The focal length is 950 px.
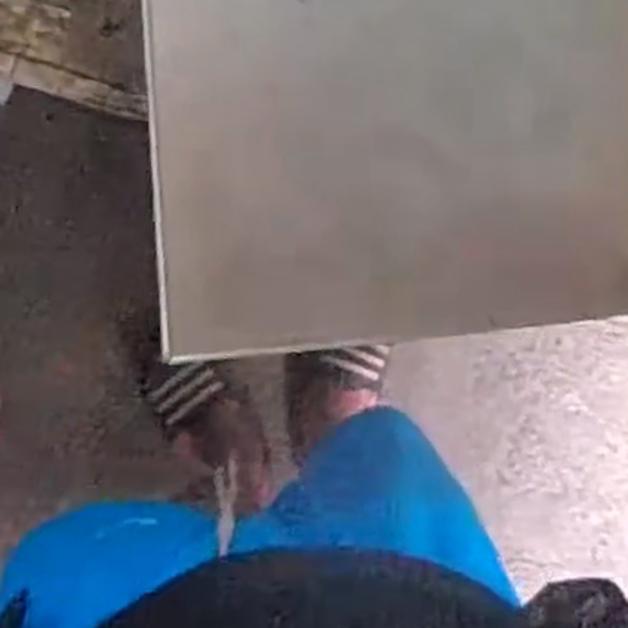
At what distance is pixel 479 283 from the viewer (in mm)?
587

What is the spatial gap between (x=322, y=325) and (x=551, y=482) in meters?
0.94

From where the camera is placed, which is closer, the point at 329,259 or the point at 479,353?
the point at 329,259

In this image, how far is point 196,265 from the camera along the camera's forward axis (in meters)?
0.57

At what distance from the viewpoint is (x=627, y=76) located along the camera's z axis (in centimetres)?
57.8

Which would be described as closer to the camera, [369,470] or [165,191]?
[165,191]

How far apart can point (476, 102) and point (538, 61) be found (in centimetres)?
4.8

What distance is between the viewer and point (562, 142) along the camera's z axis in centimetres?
58.3

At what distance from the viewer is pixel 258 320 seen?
1.918 feet

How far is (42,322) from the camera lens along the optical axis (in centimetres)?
138.6

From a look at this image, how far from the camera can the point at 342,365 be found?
1.34 meters

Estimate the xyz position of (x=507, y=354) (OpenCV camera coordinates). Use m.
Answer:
(0.287, 0.059, 1.414)

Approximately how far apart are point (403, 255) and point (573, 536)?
3.215 feet

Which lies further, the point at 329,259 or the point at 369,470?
the point at 369,470

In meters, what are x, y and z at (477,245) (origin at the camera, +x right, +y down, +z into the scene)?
(0.102, -0.042, 0.587)

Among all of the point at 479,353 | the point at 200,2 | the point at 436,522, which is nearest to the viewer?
the point at 200,2

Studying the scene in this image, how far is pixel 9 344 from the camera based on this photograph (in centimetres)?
136.1

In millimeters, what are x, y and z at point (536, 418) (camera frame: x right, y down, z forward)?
(330, 152, 1419)

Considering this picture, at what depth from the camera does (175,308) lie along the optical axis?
1.861 ft

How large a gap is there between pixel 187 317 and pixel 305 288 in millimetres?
73

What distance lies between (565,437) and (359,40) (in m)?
0.98

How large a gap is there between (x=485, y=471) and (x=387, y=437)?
0.69m

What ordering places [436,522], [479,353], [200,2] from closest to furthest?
[200,2] < [436,522] < [479,353]
